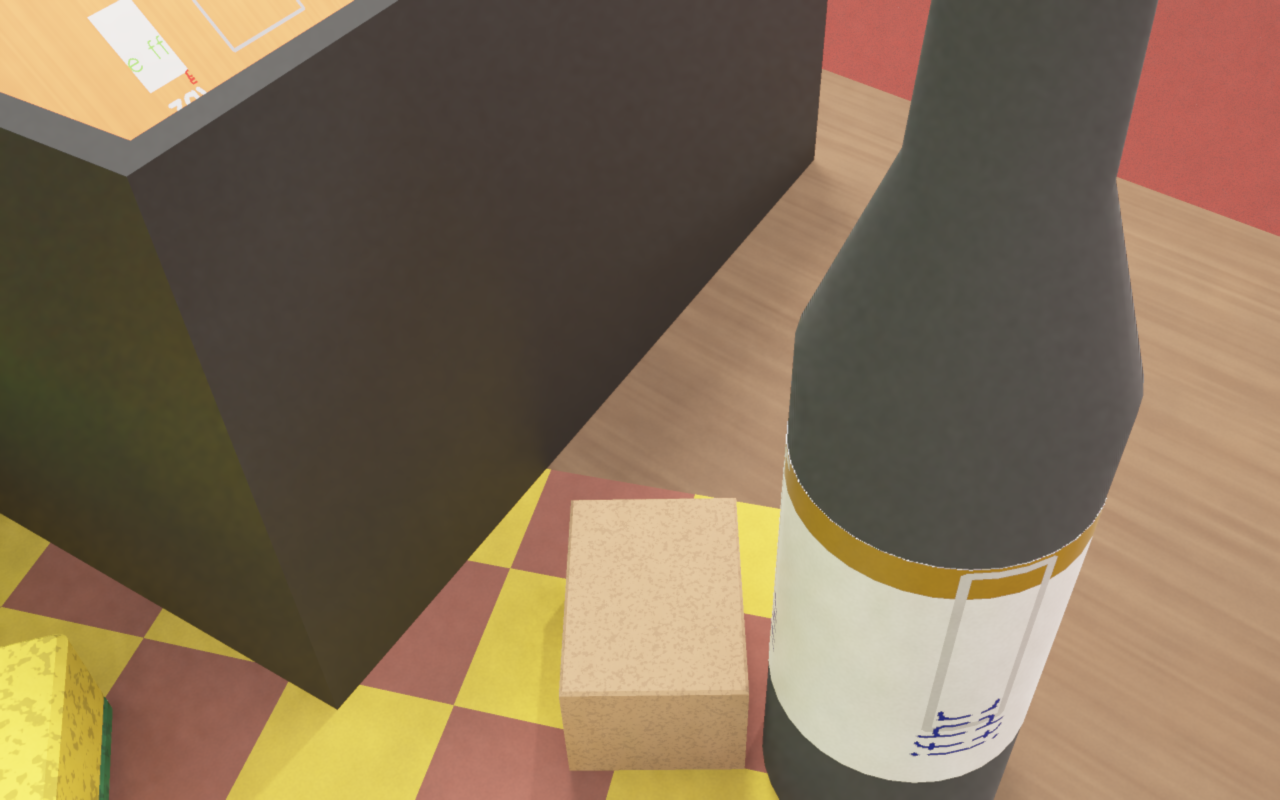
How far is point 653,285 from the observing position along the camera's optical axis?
402 millimetres

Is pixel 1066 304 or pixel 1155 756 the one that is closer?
pixel 1066 304

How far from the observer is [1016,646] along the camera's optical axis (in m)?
0.23

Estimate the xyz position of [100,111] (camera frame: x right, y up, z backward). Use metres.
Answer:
(-0.150, 0.080, -0.331)

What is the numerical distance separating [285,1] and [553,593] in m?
0.20

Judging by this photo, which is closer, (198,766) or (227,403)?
(227,403)

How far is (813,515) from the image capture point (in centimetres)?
21.9

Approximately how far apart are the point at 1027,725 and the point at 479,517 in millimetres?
162

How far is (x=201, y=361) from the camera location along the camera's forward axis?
0.757 ft

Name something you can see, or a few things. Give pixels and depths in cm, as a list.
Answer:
- box (654, 636): 29.0 cm

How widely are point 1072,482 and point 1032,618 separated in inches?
1.52

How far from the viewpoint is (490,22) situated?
0.27 metres

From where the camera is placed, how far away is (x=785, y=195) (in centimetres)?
48.2

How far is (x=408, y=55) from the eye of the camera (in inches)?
9.93

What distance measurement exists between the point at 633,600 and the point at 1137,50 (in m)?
0.18

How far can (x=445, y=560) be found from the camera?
1.125 ft

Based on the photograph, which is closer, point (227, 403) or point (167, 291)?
point (167, 291)

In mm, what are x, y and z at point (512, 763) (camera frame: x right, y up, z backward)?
(-33, -94, -307)
